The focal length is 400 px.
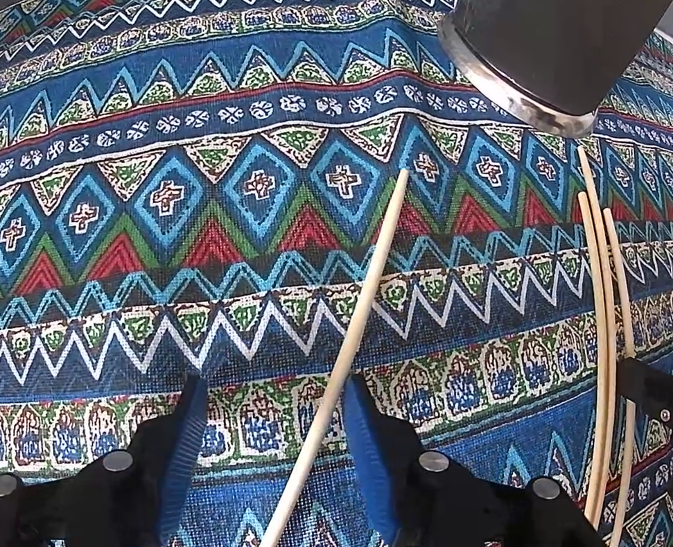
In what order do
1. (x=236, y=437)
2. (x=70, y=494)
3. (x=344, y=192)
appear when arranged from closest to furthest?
(x=70, y=494), (x=236, y=437), (x=344, y=192)

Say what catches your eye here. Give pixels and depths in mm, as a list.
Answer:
- patterned tablecloth (81, 257): 111 mm
- single pale chopstick (338, 386): 111 mm

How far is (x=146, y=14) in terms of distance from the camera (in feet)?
0.503

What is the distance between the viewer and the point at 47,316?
0.337ft

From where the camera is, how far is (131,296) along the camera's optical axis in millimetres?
109

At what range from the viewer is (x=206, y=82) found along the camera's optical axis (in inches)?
5.52

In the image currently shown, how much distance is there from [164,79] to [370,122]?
0.086 m

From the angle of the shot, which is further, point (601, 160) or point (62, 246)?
point (601, 160)

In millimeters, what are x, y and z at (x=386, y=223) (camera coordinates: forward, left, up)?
(127, -17, 16)

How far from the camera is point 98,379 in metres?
0.100

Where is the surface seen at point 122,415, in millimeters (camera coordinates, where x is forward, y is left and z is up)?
(98, 61, -42)

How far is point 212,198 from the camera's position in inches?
4.85

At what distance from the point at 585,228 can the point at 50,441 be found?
0.212m

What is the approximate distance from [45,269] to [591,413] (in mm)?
202

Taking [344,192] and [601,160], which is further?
[601,160]

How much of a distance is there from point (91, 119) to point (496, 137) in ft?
0.547

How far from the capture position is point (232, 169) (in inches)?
5.02

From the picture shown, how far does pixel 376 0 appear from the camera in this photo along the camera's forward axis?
0.563 feet
